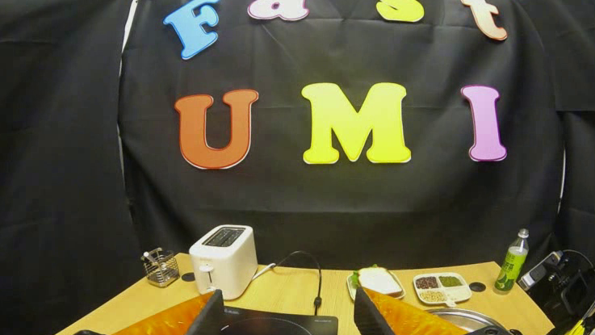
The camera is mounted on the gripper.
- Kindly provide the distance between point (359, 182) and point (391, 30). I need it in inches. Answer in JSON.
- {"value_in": 24.3}
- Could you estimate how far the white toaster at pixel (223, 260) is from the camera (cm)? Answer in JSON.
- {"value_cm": 52.1}
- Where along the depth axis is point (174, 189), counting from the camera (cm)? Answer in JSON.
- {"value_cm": 82.5}
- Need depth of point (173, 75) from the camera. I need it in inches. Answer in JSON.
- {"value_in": 32.2}
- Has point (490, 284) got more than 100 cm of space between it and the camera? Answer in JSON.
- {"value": false}
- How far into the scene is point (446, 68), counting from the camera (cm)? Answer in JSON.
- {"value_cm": 72.0}
